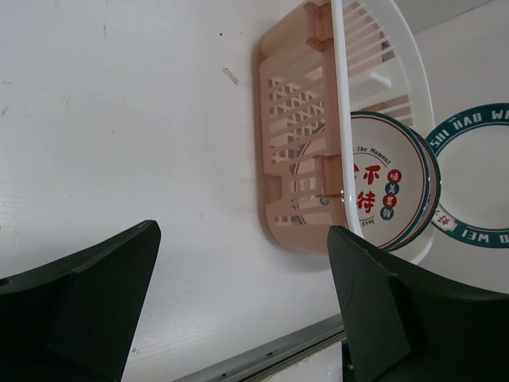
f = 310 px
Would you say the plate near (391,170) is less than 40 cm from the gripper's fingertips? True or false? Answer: true
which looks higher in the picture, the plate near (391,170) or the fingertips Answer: the plate near (391,170)
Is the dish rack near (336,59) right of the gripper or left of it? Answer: right
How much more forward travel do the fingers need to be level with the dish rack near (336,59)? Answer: 0.250 m
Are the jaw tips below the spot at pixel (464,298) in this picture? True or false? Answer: false
